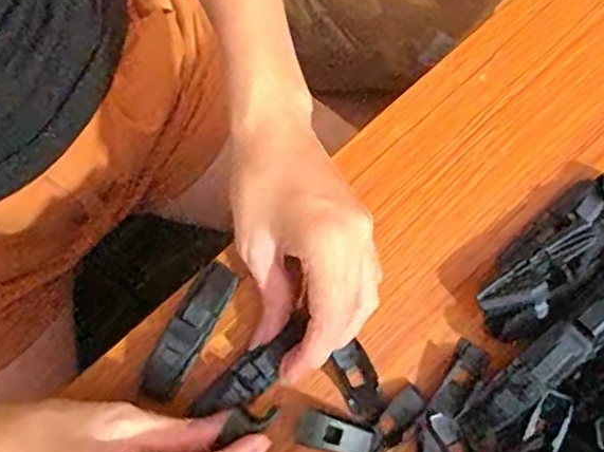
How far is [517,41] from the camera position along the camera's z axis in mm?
386

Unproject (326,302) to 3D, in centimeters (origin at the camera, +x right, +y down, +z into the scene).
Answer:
(1.1, 3.4, 30.0)

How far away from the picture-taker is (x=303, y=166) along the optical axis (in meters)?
0.313

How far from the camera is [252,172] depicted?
1.050 feet

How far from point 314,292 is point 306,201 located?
0.042m

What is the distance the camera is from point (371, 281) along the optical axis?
329 mm

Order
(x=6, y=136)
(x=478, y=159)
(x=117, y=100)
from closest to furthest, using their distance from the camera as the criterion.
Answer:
(x=478, y=159) → (x=6, y=136) → (x=117, y=100)

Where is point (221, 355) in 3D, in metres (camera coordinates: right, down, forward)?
(-0.042, 0.067, 0.351)

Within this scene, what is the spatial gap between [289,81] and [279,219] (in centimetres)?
7.2

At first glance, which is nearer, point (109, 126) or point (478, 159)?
point (478, 159)

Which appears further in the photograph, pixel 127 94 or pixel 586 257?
pixel 127 94

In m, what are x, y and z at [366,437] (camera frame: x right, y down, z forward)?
(0.033, 0.108, 0.343)

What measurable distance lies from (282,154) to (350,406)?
13.5 cm

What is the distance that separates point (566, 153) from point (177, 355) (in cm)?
24.0

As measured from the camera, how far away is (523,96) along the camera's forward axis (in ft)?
1.250

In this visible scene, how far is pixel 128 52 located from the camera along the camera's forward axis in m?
0.466

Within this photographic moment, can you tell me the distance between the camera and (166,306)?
351 mm

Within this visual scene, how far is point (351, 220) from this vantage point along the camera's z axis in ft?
1.021

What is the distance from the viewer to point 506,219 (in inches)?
14.48

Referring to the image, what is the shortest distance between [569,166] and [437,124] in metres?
0.079

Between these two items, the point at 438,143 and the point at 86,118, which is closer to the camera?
the point at 438,143

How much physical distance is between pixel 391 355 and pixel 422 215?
0.257 ft

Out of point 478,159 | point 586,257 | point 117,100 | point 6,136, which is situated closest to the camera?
point 586,257
